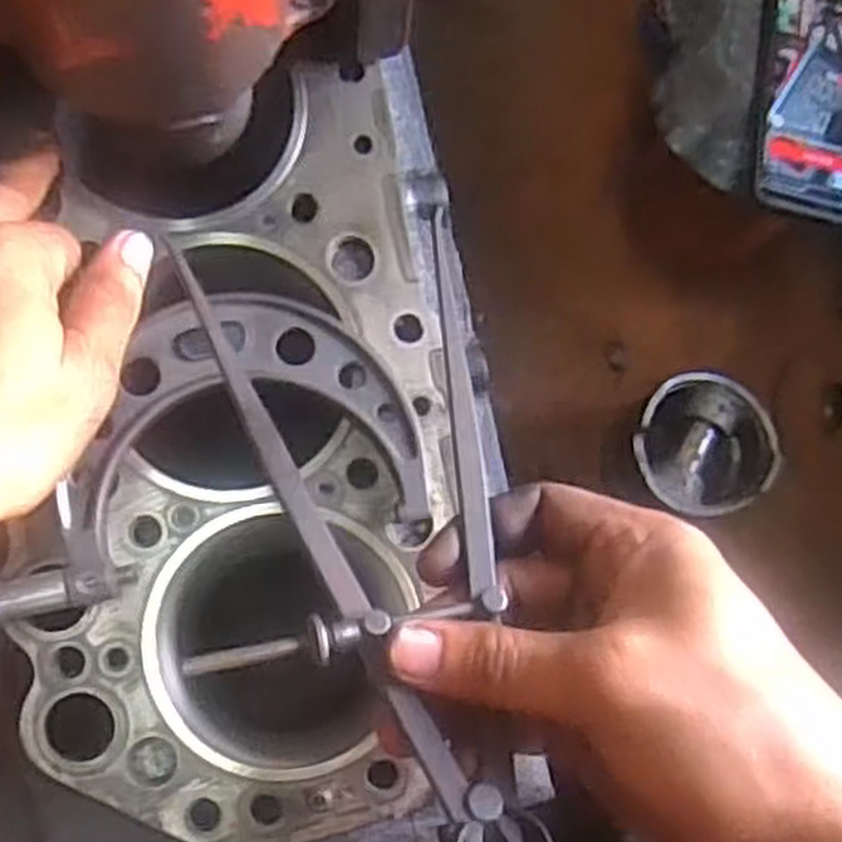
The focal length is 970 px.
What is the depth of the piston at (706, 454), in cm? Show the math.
Edge pixels: (631, 445), (780, 445)
True span ≈ 10.3 cm
Span in the image = 780 − 631 = 149 px
Distance from the camera = focal length × true span / span in the image = 970 × 10.3 / 149 = 67.1 cm
